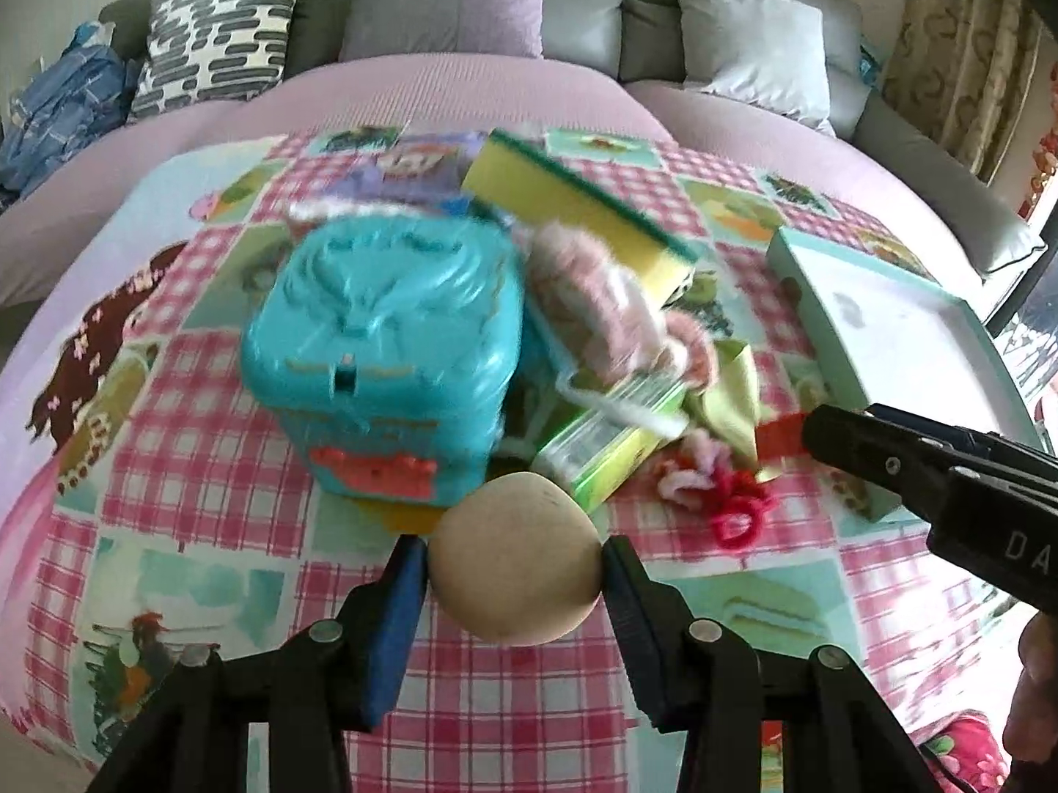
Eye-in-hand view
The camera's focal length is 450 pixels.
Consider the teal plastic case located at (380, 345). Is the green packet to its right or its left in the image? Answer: Right.
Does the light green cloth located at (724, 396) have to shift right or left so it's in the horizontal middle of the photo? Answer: Left.
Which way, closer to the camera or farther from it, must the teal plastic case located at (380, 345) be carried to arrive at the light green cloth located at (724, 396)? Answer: Farther.
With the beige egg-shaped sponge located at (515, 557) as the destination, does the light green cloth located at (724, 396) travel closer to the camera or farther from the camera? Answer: Closer.
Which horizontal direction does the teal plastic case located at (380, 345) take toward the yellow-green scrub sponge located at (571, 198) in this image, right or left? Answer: Right.
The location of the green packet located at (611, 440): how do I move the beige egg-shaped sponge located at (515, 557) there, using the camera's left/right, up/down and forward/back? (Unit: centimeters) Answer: 3.2 centimetres right, 3.0 centimetres up, 3.1 centimetres forward.
